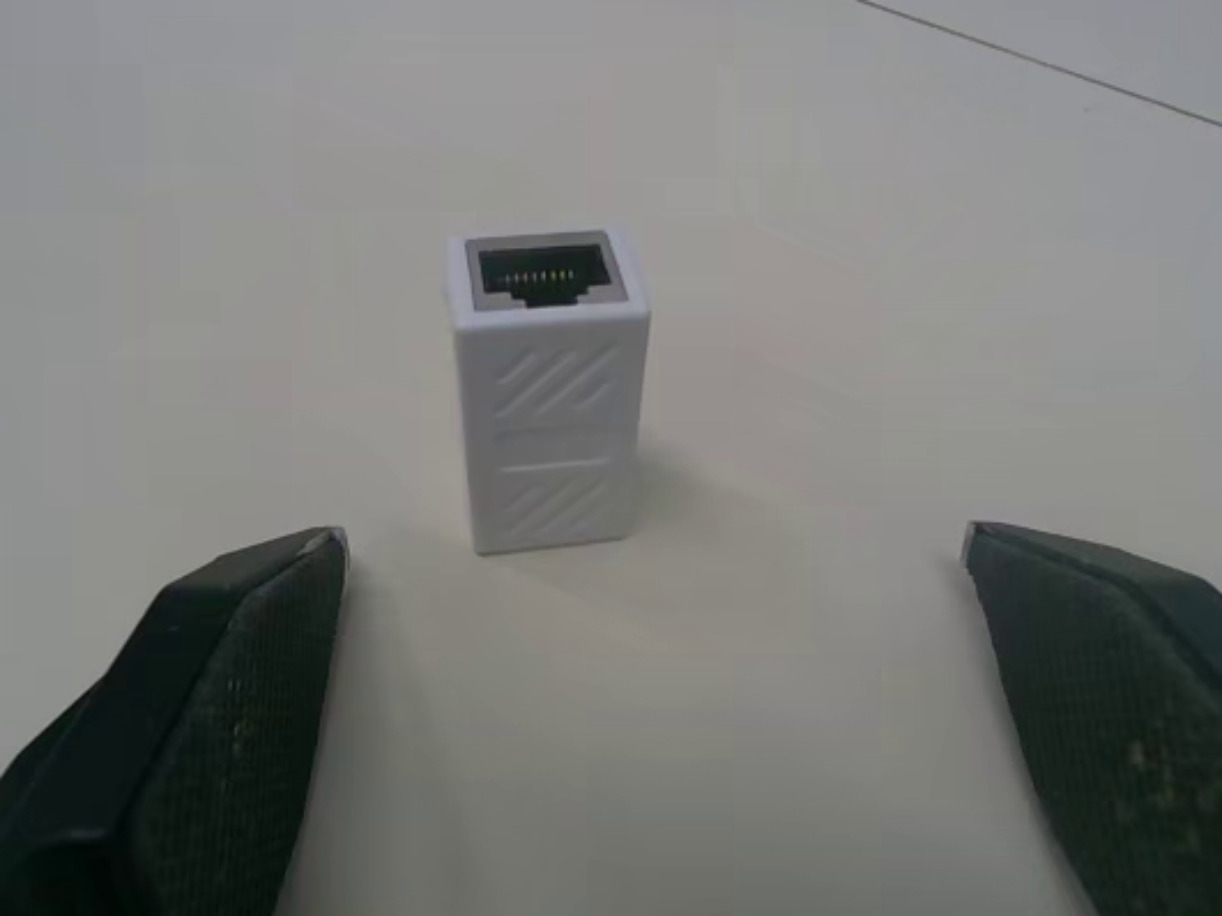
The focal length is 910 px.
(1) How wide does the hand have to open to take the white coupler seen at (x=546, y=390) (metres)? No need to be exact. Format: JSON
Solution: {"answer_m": 0.02}
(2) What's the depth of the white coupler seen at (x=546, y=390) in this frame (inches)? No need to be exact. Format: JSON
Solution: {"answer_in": 4}
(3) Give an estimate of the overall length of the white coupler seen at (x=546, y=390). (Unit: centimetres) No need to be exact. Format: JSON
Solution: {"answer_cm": 4}
